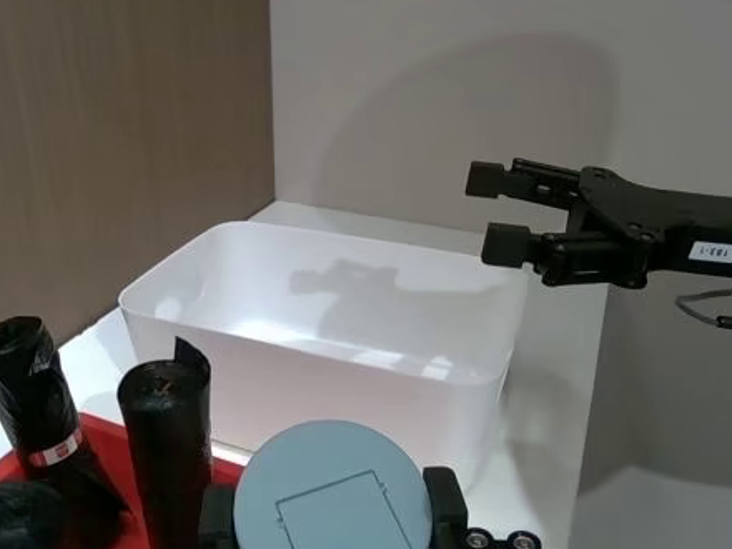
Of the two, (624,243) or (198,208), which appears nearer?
(624,243)

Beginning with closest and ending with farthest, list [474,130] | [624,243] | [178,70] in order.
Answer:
1. [624,243]
2. [178,70]
3. [474,130]

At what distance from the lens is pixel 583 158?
85.1 centimetres

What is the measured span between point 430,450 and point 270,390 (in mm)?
121

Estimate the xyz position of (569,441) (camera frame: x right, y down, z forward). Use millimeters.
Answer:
(167, 138, 555)

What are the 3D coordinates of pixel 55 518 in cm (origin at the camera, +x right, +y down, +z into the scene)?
(-12.3, 9.7, 24.7)

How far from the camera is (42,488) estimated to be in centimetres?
25.3

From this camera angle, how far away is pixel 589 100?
0.82 metres

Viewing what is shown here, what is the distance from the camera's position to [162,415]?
30.9 centimetres

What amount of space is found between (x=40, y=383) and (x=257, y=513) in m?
0.24

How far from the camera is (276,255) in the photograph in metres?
0.65

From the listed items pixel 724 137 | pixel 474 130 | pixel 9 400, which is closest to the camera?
pixel 9 400

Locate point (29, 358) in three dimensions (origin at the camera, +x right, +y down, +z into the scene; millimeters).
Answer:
(-188, 47, 348)

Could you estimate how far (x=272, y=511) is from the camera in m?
0.16

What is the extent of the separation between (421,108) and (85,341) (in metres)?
0.52

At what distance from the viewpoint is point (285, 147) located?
978 mm

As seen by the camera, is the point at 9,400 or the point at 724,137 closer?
the point at 9,400

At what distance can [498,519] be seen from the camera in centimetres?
47.3

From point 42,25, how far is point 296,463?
0.54 m

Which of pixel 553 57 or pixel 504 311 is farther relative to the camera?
pixel 553 57

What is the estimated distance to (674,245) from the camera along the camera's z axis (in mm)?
323

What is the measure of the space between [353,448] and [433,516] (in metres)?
0.03

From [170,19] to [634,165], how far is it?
0.58m
